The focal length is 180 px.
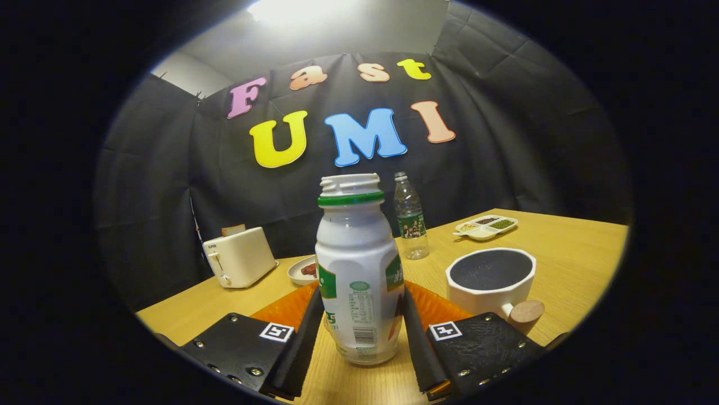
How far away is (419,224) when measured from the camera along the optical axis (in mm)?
392

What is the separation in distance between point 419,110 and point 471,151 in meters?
0.36

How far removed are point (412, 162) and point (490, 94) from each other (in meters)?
0.78

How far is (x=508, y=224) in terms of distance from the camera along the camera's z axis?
0.39m

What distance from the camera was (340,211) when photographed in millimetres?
94

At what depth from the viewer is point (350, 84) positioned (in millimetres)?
773

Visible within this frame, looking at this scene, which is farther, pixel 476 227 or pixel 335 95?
pixel 335 95

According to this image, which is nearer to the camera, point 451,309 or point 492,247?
point 451,309

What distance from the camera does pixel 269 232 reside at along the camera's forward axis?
0.71 m

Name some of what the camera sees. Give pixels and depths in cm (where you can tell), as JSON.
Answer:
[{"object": "cup", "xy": [490, 279]}, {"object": "orange coaster", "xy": [435, 309], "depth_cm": 8.6}, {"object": "table", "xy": [561, 264]}, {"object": "uncapped bottle", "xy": [358, 270], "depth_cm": 8.9}]

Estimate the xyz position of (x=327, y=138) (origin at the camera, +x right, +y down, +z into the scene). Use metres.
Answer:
(-0.169, -0.369, 0.759)

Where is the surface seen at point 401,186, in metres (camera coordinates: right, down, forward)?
(0.081, -0.059, 0.400)

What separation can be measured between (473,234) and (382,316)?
0.42m

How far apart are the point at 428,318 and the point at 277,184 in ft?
2.57

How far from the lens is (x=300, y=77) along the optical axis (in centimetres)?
74.5

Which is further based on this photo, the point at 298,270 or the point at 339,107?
the point at 339,107

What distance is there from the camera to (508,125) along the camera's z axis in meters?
0.68

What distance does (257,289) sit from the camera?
0.35 metres
